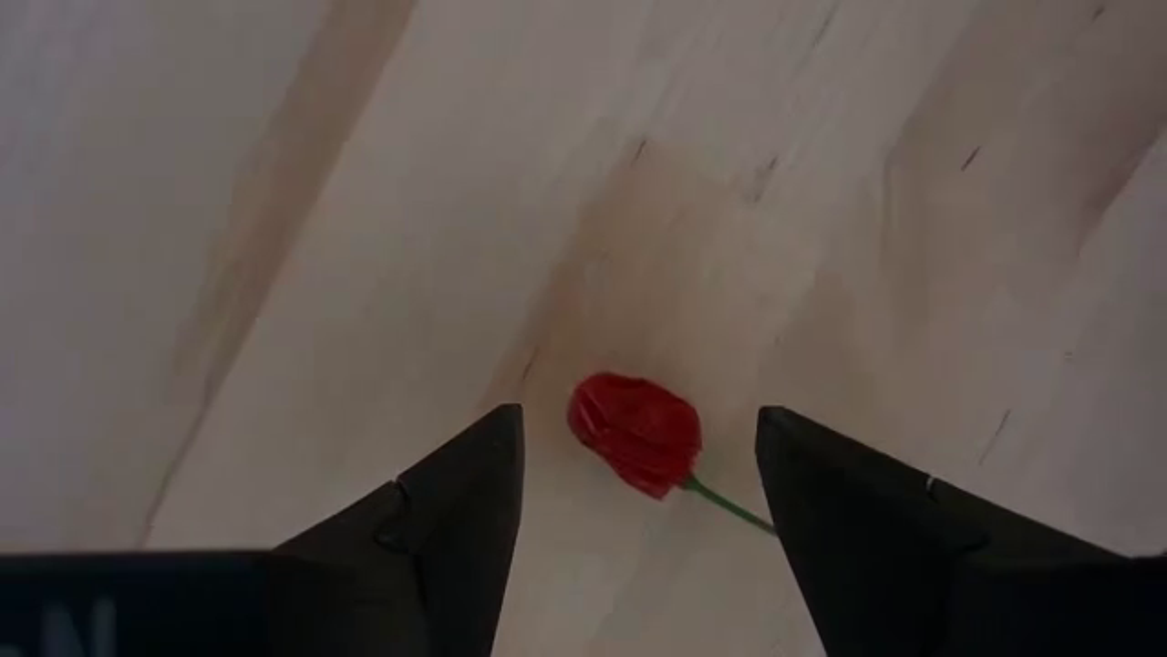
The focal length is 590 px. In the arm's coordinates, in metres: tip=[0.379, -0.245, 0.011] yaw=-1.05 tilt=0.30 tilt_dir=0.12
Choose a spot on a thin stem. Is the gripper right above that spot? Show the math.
Thin stem: at (690, 484)
Going straight down, the gripper lands at: (634, 427)
Gap right in the picture ≈ 0.013 m
Gap up in the picture ≈ -0.014 m
Picture right, in the arm's axes = (cos(yaw), sin(yaw)) = (cos(-1.05), sin(-1.05)) = (0.498, -0.867)
Picture up, in the arm's axes = (-sin(yaw), cos(yaw)) = (0.867, 0.498)
Move = gap right × picture right + gap up × picture up = 0.013 × (0.498, -0.867) + (-0.014) × (0.867, 0.498) = (-0.006, -0.018) m
Goal = tip + move = (0.379, -0.245) + (-0.006, -0.018) = (0.373, -0.263) m
Distance to move = √((-0.006)² + (-0.018)²) = 0.019 m
Lined up (within 0.02 m)? 0.019 < 0.02, so yes
